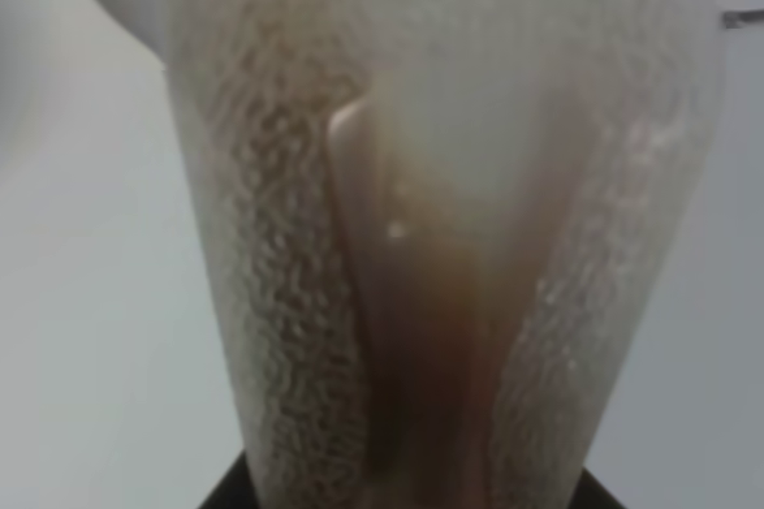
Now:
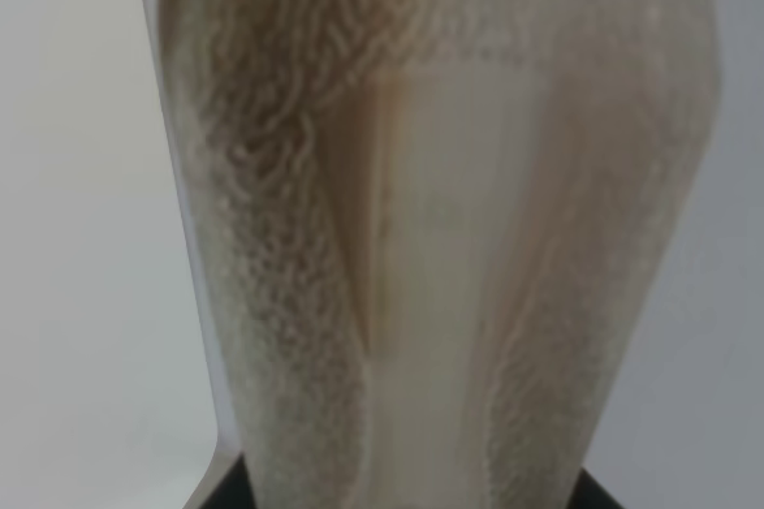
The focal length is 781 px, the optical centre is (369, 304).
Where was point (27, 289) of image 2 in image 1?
[163, 506]
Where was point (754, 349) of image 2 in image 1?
out of view
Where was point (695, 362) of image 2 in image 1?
out of view
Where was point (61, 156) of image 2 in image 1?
[171, 378]
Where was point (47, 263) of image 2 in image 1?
[177, 477]
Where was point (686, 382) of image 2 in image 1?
out of view
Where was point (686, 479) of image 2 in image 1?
out of view
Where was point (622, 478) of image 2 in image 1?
out of view
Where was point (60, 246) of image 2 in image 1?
[187, 459]
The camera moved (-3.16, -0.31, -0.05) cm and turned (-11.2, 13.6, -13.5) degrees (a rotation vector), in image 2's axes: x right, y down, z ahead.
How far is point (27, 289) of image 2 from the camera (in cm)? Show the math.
Match in image 1: (163, 506)
Lens distortion: small
With the camera's turn undone = (163, 506) rotated by (11.2, -13.6, 13.5) degrees = (-71, 282)
Parallax in x = -71 − 27 = -98 px
Pixels from centre = -71 − 369 = -440 px
Depth = (focal length × move right − pixels from centre × move ahead) ÷ parallax = (781 × (-3.16) − (-440) × (-0.05)) ÷ (-98) = (-2467.96 − 22) ÷ (-98) = -2489.96 ÷ (-98) = 25.4 cm
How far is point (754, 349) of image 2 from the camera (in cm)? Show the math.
Match in image 1: out of view, so can't triangulate
Estimated depth ≈ 29.7 cm
